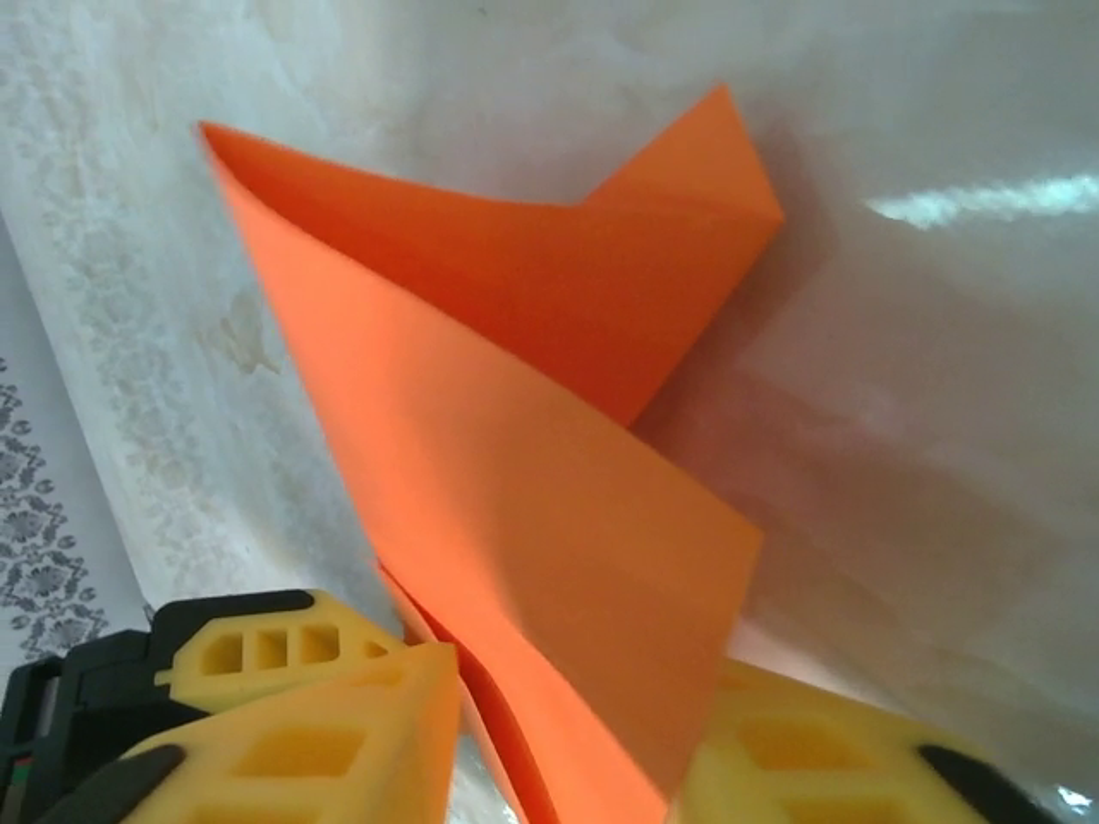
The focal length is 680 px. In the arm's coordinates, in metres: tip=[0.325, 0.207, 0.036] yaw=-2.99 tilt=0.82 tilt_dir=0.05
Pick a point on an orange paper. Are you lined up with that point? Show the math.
Orange paper: at (502, 369)
Going straight down, the gripper lands at: (679, 590)
Offset right in the picture ≈ 0.007 m (measured parallel to the ground, though from here the point appears left of the landing spot)
Offset up in the picture ≈ 0.048 m
Picture right, in the arm's axes = (cos(yaw), sin(yaw)) = (cos(-2.99), sin(-2.99)) = (-0.989, -0.151)
Picture up, in the arm's axes = (-sin(yaw), cos(yaw)) = (0.151, -0.989)
Move = offset right × picture right + offset up × picture up = 0.007 × (-0.989, -0.151) + 0.048 × (0.151, -0.989) = (0.000, -0.049) m
Goal = tip + move = (0.325, 0.207) + (0.000, -0.049) = (0.325, 0.158) m
Distance to move = √(0.000² + (-0.049)²) = 0.049 m
Lined up (within 0.02 m)? 0.049 ≥ 0.02, so no
